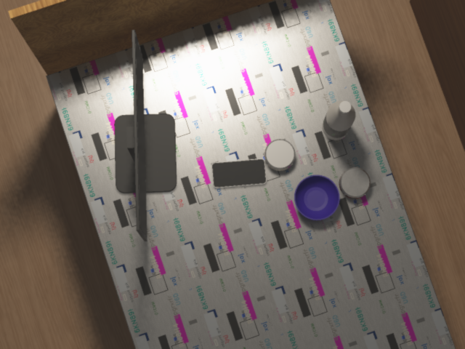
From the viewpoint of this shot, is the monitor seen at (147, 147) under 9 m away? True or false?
true
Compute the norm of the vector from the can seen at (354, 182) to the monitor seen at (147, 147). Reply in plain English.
The straight-line distance between the can seen at (354, 182) and the monitor seen at (147, 147) is 0.58 m.
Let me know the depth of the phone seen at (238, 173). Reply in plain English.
From the viewpoint of this photo, the phone seen at (238, 173) is 3.64 m away.
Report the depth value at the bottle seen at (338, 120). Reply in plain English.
The bottle seen at (338, 120) lies at roughly 3.45 m from the camera.
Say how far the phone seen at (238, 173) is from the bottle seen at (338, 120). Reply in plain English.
The phone seen at (238, 173) and the bottle seen at (338, 120) are 0.35 m apart.
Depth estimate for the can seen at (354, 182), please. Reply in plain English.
From where the picture was taken, the can seen at (354, 182) is about 3.62 m away.
